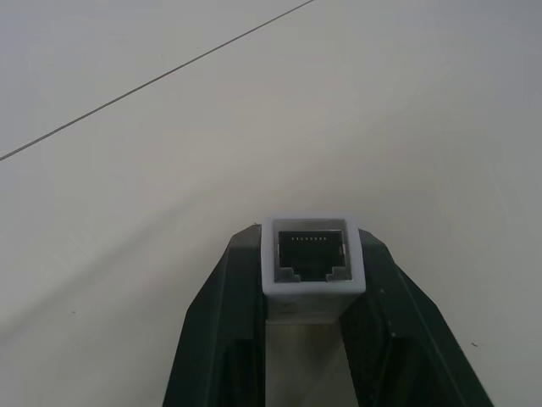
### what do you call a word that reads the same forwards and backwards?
it's called a palindrome.

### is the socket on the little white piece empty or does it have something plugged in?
the socket is empty, with nothing plugged into it.

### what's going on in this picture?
a dark two-fingered gripper is holding a small white piece with a network-style socket above a plain pale surface.

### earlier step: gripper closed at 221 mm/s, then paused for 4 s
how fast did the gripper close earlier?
221 mm/s

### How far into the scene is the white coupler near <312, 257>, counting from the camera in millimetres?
73 mm.

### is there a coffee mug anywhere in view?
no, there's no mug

